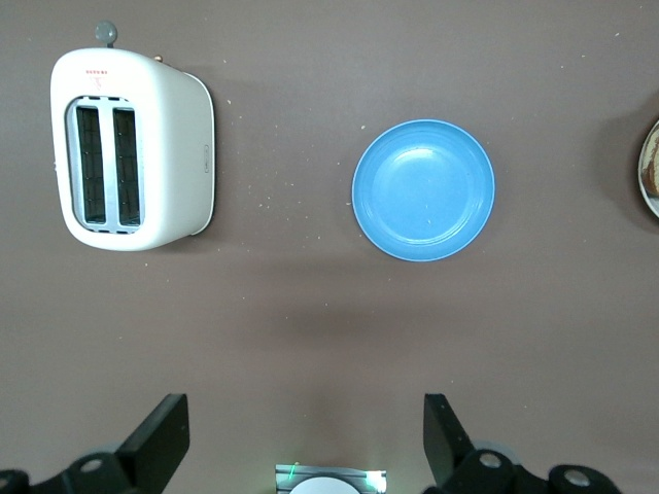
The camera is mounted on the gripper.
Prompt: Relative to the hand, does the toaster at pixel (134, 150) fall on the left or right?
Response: left

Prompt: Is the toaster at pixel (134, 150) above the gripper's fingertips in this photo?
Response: yes

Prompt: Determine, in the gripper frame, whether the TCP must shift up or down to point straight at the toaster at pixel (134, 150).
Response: up

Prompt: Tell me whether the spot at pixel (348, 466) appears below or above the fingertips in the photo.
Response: below

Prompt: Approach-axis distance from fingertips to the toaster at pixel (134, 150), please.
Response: around 32.2 centimeters

